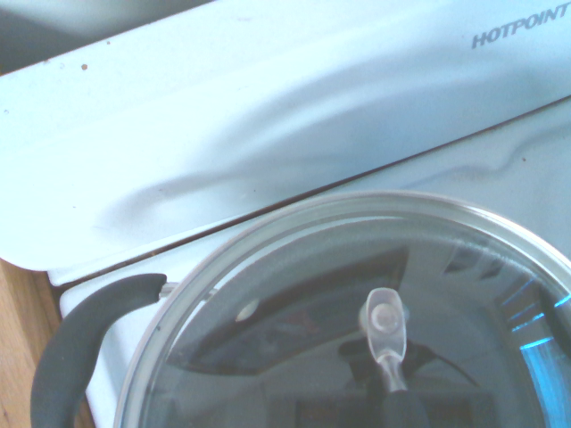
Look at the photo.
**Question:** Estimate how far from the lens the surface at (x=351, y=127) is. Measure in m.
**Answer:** 0.266 m

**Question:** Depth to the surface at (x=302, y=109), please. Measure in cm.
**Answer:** 24.1 cm

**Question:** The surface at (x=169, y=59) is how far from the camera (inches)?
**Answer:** 8.4 in

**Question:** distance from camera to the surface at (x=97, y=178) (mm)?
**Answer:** 231 mm

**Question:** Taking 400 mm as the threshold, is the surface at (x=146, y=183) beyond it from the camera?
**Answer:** no

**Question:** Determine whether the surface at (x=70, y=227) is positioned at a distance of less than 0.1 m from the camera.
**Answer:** no

